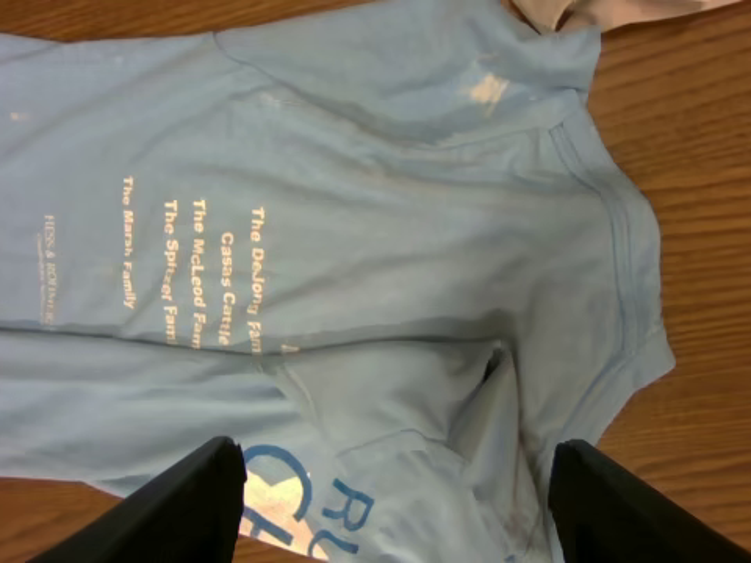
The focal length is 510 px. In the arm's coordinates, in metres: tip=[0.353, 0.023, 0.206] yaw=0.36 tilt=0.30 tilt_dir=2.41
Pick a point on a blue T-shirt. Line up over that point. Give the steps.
Blue T-shirt: pixel (287, 232)
Spot straight below the gripper: (448, 279)
Error right in the picture ≈ -0.100 m
Error up in the picture ≈ 0.027 m
Picture right, in the arm's axes = (cos(yaw), sin(yaw)) = (cos(0.36), sin(0.36)) = (0.936, 0.352)
Picture up, in the arm's axes = (-sin(yaw), cos(yaw)) = (-0.352, 0.936)
Move = error right × picture right + error up × picture up = -0.100 × (0.936, 0.352) + 0.027 × (-0.352, 0.936) = (-0.103, -0.010) m
New position = tip + move = (0.353, 0.023) + (-0.103, -0.010) = (0.250, 0.013) m
Length of the move = √((-0.103)² + (-0.010)²) = 0.103 m
Lined up before moving (within 0.02 m)? 0.103 ≥ 0.02, so no
